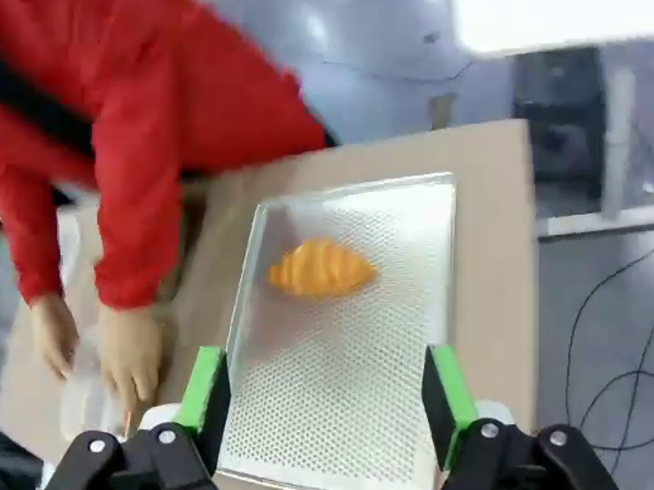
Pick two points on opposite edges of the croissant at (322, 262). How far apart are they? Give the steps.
Actual span ≈ 7.1 cm
Edge pixels: (322, 239), (322, 294)
Span in the image = 294 - 239 = 55 px
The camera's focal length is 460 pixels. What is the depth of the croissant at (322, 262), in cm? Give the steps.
Distance = focal length * actual span / span in the image = 460 * 7.1 / 55 = 59.4 cm
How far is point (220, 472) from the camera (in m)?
0.536
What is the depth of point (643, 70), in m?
1.377
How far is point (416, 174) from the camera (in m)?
0.612
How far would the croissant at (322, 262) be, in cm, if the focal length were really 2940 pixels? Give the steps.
Distance = focal length * actual span / span in the image = 2940 * 7.1 / 55 = 379.5 cm
